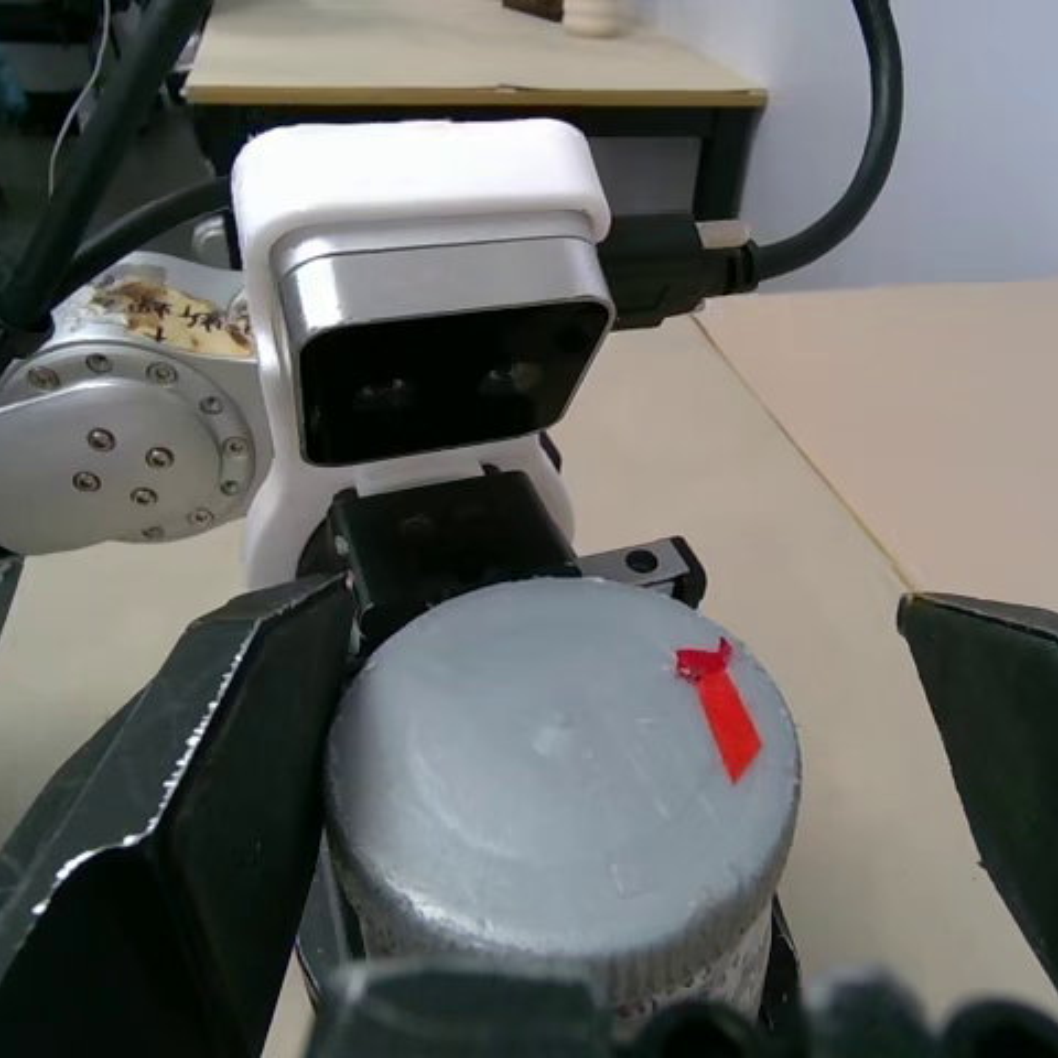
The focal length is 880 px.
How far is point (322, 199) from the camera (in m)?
0.104
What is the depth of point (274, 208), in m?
0.105
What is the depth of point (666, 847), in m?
0.075
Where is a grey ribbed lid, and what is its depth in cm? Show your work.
Location: (534, 803)
Endpoints: (334, 729), (789, 831)
Size in the image = sqrt((789 - 334)^2 + (831 - 729)^2) = 466 px
Physical size ≈ 4.5 cm
Depth = focal length * physical size / size in the image = 880 * 4.5 / 466 = 8.5 cm
